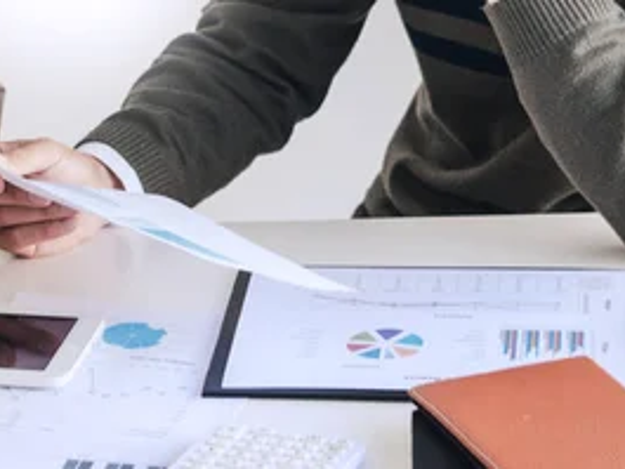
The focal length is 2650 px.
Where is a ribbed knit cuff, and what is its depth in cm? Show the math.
Position in the image: (145, 156)
Endpoints: (104, 121), (196, 201)
Apparent size = sqrt((196 - 104)**2 + (201 - 121)**2) = 122 px
Real size ~ 9.8 cm
Distance from the camera = focal length * real size / apparent size = 2650 * 9.8 / 122 = 212.9 cm
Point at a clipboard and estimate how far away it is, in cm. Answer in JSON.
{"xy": [397, 394], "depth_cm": 173.2}
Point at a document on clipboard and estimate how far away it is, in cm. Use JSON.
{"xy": [444, 328], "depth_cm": 181.5}
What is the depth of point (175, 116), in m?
2.18
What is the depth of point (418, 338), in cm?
180.3
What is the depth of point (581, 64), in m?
1.91
